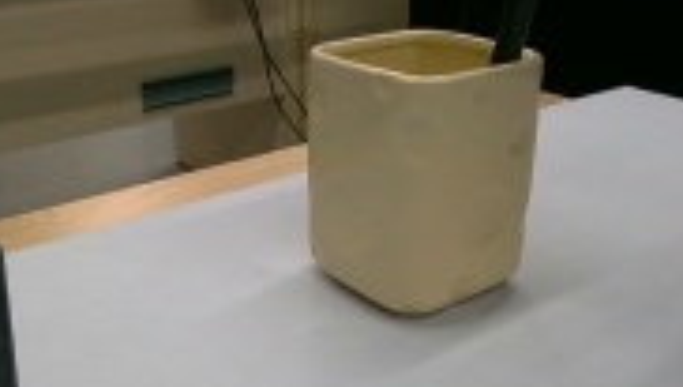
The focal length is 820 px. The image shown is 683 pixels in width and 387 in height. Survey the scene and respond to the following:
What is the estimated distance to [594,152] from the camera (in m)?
0.576

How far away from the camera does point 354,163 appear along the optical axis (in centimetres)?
34.7

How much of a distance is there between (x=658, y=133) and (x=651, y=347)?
309 millimetres

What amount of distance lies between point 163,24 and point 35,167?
912 mm

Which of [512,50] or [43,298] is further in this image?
[43,298]

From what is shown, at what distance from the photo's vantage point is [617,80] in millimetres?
1372

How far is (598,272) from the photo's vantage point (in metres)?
0.410

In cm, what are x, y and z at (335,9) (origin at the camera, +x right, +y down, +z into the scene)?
(-1.6, -39.7, 179.1)

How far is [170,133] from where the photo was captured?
2.483m

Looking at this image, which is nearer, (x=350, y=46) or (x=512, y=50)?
(x=512, y=50)

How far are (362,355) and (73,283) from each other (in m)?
0.152

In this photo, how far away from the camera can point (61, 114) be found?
4.927ft

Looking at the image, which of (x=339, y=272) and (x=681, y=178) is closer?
(x=339, y=272)

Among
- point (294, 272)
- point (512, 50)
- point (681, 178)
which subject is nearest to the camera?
point (512, 50)

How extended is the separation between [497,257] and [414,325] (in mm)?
50

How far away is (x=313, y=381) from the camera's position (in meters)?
0.319

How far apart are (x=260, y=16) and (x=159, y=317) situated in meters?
1.398

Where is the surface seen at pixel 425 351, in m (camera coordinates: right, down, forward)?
(0.034, 0.066, 0.340)

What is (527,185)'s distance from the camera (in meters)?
0.370

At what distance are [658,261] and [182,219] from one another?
0.255 m

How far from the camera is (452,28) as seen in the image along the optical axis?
158.8 centimetres

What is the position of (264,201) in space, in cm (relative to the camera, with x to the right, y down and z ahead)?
(-4.7, 0.5, 49.1)

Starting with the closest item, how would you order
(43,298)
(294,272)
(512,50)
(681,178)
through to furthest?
1. (512,50)
2. (43,298)
3. (294,272)
4. (681,178)
